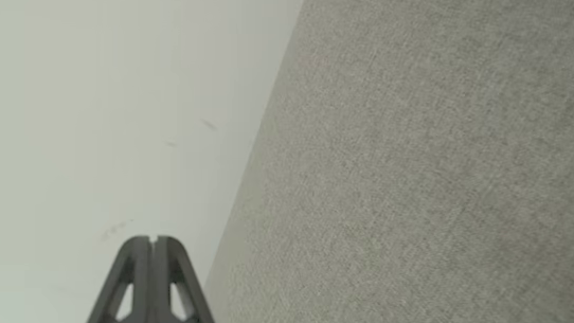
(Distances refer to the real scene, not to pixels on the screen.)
spatial distance the point at [498, 315] to the point at [553, 142] = 6 cm.
Distance (the point at [503, 298], the point at [543, 182]) = 4 cm.
depth order the point at [543, 182] vs the point at [412, 309] - farther = The point at [412, 309].
the point at [538, 159] z-depth = 19 cm.
the point at [522, 285] distance to camera = 18 cm.
the point at [553, 142] depth from viewpoint = 18 cm.
